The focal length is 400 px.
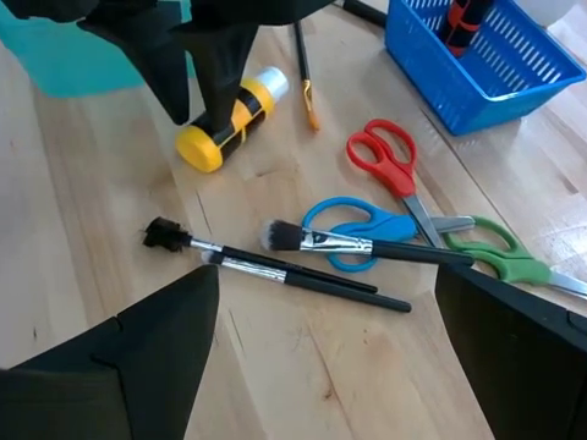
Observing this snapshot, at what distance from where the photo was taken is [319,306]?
25.2 cm

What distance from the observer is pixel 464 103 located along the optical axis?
0.31 metres

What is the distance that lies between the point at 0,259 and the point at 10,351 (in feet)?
0.19

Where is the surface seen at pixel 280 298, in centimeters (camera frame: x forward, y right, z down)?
(25.1, -0.8, 4.9)

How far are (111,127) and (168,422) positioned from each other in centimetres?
27.0

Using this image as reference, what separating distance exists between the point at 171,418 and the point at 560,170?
0.38m

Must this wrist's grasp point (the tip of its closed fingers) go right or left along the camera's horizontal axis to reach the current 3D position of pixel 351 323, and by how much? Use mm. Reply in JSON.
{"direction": "right", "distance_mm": 23}

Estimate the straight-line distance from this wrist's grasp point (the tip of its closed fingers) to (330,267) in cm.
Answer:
15.8

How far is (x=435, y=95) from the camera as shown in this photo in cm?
33.9

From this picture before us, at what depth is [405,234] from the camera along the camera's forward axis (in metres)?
0.28

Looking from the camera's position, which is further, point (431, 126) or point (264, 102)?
point (431, 126)

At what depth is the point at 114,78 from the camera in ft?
1.01

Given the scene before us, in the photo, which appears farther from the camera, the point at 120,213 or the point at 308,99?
the point at 308,99

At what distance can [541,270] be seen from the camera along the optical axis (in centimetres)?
27.7

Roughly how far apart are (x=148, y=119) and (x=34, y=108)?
0.269 feet

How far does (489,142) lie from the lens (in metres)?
0.35

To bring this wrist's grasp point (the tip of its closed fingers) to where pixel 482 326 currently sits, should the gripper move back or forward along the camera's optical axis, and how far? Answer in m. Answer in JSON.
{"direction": "back", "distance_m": 0.019}

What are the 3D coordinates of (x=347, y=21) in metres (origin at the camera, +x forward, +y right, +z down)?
(0.404, 0.055, -0.202)

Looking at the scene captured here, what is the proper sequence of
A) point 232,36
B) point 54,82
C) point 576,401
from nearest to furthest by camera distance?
point 576,401 → point 232,36 → point 54,82

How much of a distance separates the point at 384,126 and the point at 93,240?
0.23 metres

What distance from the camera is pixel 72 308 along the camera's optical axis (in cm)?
23.2

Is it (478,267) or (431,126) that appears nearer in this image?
(478,267)

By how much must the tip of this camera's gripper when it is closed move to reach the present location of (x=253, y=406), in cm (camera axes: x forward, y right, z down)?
(11.0, -3.5, 8.4)

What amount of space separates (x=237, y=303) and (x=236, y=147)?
0.11 metres

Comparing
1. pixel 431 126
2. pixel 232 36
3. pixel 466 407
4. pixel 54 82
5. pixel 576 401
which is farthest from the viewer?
pixel 431 126

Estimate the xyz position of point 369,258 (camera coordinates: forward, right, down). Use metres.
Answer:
(0.271, 0.052, 0.026)

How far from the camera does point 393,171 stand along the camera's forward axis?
30.1cm
